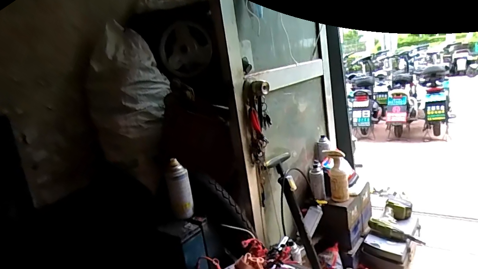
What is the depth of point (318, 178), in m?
1.353
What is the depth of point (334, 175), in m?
1.278
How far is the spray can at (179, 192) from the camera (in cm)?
90.3
